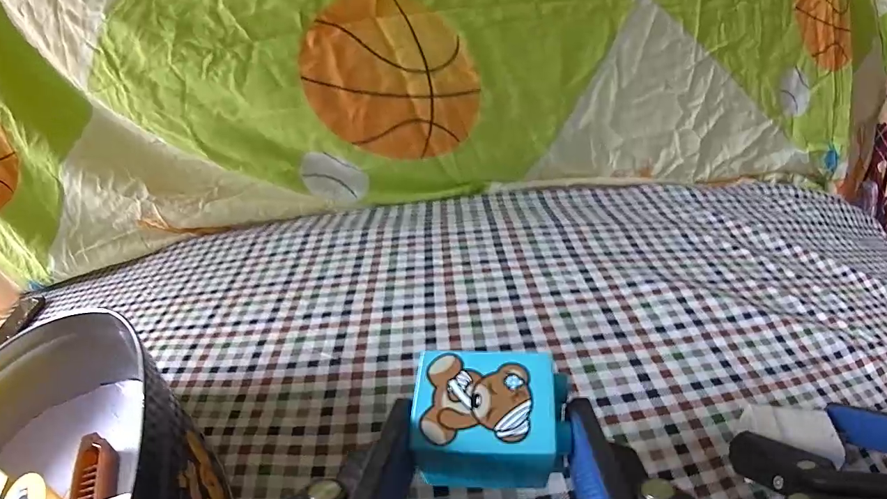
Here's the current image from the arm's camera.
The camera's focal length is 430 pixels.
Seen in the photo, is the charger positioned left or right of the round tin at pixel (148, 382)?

right

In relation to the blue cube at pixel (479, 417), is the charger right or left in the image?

right

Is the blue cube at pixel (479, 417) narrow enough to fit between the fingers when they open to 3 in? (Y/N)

Y

